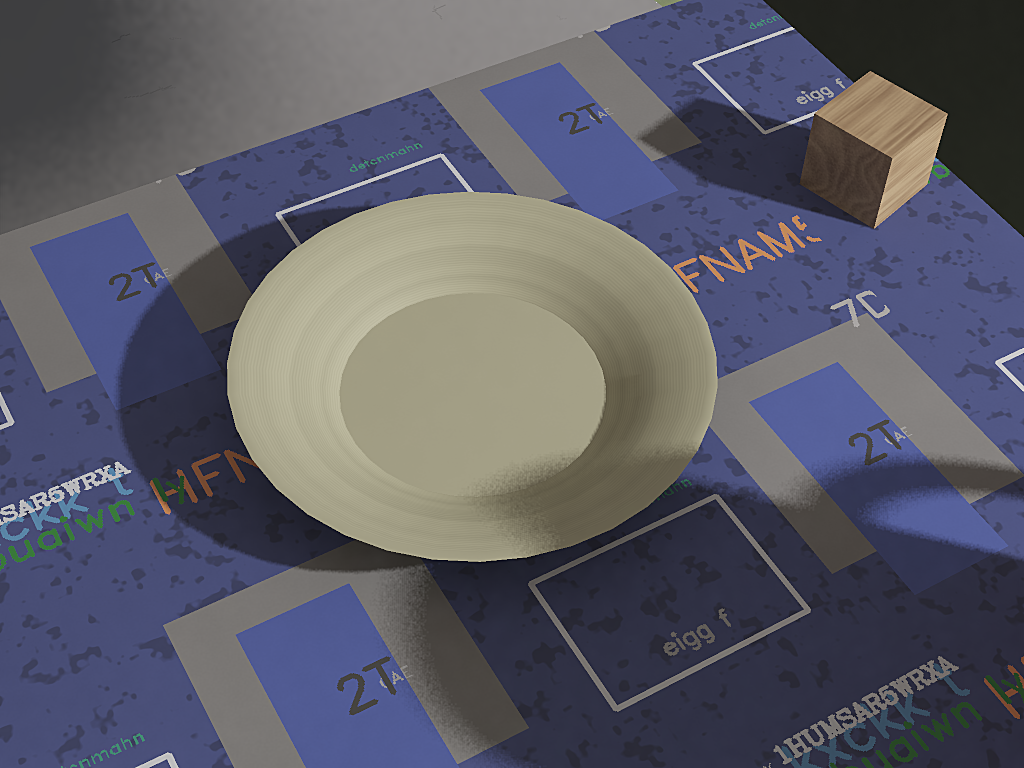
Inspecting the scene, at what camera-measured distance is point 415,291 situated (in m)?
0.495

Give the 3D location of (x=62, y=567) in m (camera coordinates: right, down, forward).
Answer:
(-0.122, 0.050, 0.433)

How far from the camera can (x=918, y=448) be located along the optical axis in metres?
0.466

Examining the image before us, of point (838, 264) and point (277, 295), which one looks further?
point (838, 264)

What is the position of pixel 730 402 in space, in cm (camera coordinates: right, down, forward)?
(6.5, 0.6, 47.6)

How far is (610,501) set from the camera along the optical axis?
43.2 cm

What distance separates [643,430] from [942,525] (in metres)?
0.088

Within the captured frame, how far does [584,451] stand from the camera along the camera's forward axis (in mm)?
457

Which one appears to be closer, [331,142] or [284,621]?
[284,621]

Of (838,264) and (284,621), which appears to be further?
(838,264)

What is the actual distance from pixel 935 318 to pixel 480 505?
0.163 meters

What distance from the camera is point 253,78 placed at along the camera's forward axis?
0.570 meters

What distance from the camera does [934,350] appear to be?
0.491 meters

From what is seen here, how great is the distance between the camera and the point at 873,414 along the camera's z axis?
1.554ft

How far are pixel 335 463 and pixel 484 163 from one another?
144 mm

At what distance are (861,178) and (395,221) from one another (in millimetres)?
152

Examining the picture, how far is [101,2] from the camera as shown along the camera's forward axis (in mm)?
598
